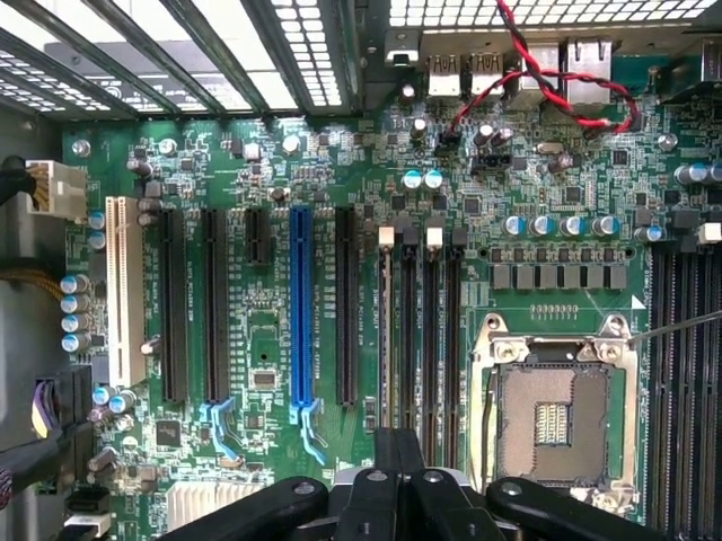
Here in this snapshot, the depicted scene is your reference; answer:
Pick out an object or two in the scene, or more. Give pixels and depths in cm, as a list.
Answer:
- bare CPU socket [554,418]: 20.5 cm

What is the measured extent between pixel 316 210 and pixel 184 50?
0.09 m

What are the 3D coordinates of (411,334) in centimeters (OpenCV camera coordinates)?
(2.4, 2.7, 20.5)

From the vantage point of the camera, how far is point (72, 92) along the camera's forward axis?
176 mm

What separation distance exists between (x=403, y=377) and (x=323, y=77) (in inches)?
5.21

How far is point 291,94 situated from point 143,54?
0.06 m

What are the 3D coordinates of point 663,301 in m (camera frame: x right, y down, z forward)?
(0.138, 0.012, 0.200)

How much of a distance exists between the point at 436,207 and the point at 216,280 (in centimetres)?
10.8

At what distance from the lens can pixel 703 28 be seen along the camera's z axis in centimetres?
16.6

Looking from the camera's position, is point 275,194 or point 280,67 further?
point 275,194

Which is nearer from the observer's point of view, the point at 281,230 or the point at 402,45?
the point at 402,45

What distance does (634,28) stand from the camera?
6.47 inches

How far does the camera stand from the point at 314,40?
0.13m

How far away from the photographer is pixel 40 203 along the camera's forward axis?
0.601 ft

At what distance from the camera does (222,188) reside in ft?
0.68

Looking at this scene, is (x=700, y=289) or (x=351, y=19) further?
(x=700, y=289)

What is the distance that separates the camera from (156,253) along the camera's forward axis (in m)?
0.21

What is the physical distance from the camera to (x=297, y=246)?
0.20 m
